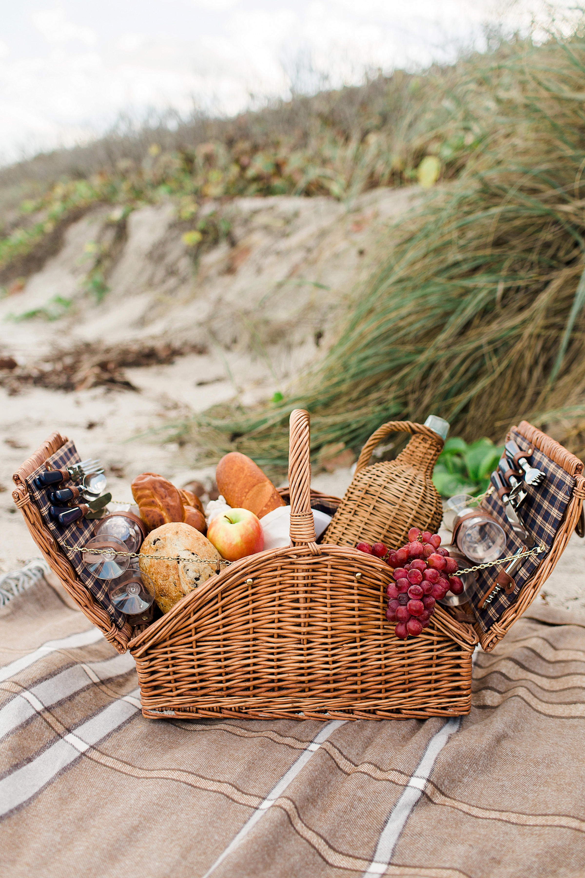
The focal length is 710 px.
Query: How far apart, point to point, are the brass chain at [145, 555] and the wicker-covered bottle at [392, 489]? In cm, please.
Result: 35.5 cm.
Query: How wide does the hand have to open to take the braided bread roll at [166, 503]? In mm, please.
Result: 71 mm.
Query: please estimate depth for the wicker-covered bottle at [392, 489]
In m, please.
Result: 1.021 m.
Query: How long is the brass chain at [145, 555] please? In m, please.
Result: 0.210 m.
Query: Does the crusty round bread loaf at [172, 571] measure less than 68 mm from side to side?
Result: No.
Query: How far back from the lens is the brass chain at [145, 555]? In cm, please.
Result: 94.1 cm.
